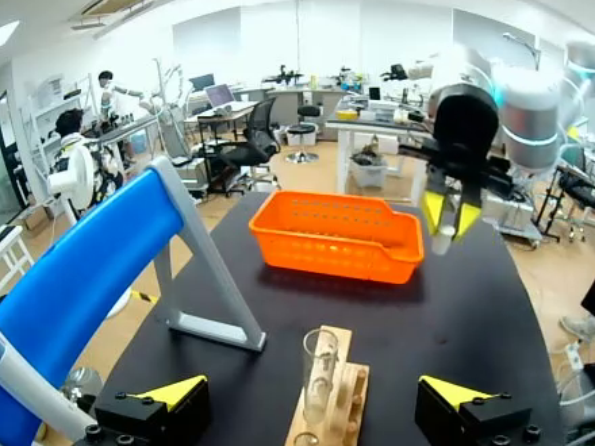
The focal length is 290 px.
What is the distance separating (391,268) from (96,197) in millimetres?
1974

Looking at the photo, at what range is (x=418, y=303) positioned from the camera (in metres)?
0.432

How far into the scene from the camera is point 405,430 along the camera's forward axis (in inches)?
10.09

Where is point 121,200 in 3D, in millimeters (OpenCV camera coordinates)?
(-149, -25, 212)

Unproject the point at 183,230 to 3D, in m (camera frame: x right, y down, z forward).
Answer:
(-0.119, 0.004, 0.285)

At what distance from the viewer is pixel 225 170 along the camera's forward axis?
2.705 m

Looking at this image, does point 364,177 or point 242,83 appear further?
point 242,83

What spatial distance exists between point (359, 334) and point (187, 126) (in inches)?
130.72

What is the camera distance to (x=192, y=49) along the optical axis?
4.863 m

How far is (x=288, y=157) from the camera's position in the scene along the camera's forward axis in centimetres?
340.0

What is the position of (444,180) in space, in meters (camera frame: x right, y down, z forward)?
(0.149, -0.049, 0.268)

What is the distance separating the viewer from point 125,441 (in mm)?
48

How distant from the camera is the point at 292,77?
4.164 m

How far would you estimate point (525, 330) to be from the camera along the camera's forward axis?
0.355 meters

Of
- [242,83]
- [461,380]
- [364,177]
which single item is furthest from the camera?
[242,83]

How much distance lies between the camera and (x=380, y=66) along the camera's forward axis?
4.238m

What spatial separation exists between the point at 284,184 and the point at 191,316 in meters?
2.372

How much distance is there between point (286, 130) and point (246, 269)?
10.863 ft

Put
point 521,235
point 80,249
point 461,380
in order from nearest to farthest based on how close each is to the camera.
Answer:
point 80,249
point 461,380
point 521,235

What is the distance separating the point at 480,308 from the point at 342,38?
5.059 meters

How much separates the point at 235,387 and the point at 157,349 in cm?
14.9

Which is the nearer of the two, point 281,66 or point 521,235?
point 521,235

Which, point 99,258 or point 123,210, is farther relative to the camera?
point 123,210
